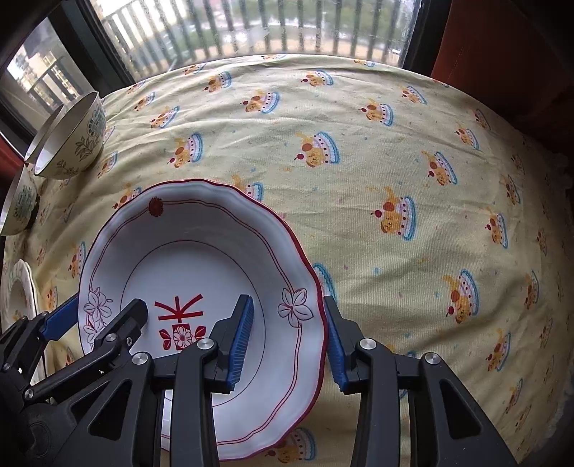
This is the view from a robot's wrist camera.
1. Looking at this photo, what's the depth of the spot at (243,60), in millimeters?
217 millimeters
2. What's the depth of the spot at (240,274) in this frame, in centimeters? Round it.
13 centimeters
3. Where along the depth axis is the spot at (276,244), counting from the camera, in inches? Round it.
4 inches
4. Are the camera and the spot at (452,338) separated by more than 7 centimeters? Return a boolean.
true
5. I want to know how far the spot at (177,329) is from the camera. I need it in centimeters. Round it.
13 centimeters
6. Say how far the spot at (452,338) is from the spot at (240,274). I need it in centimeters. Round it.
16 centimeters
